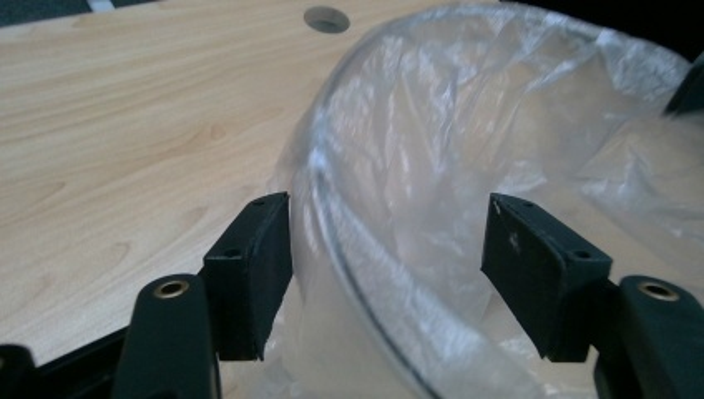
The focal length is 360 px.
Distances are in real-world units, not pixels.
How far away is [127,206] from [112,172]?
0.03 m

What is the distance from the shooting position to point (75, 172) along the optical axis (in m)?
0.24

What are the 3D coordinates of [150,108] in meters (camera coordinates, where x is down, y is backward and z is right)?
(-0.072, -0.282, -0.159)

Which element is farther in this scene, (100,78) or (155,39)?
(155,39)

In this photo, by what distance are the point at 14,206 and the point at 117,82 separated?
0.12m

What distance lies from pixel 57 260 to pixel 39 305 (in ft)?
0.09

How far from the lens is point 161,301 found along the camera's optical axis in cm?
6.5

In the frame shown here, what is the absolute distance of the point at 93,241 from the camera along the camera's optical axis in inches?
8.70

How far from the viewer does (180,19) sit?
0.35 m

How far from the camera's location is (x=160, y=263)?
0.22 meters

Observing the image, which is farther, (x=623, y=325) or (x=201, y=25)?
(x=201, y=25)

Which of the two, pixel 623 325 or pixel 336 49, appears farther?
pixel 336 49

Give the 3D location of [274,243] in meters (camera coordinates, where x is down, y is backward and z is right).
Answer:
(0.011, -0.090, -0.019)

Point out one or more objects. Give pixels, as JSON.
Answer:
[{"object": "thin clear plastic bag", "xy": [464, 125]}]

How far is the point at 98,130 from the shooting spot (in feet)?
0.86

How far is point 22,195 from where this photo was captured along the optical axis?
0.23m

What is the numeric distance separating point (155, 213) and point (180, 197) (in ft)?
0.06

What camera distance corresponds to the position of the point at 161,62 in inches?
12.24
